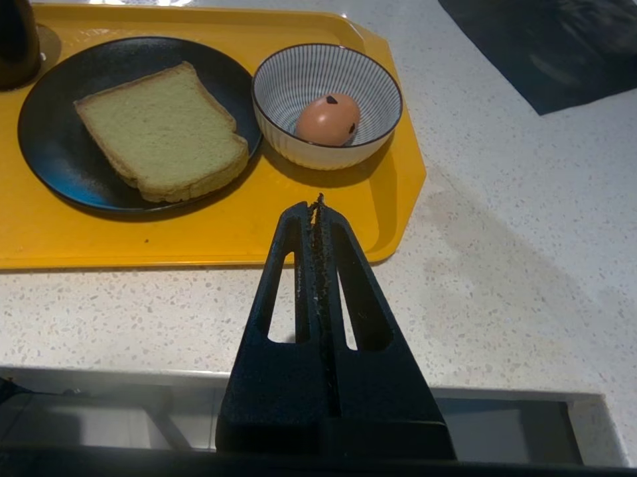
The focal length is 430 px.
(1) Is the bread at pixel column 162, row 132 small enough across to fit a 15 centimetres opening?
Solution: yes
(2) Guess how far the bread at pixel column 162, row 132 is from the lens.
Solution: 33.9 centimetres
